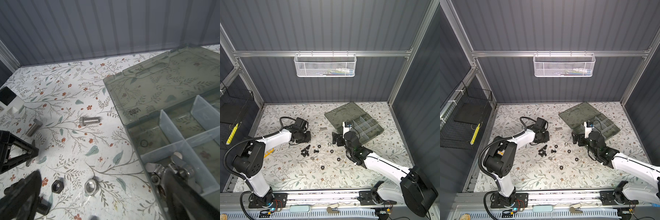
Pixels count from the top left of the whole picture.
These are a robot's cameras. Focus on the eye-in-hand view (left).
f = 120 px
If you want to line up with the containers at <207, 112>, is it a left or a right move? right
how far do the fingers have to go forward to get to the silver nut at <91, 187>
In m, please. 0.085 m
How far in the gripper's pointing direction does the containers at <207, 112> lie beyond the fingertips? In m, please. 0.131 m
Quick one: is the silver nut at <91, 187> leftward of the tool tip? yes
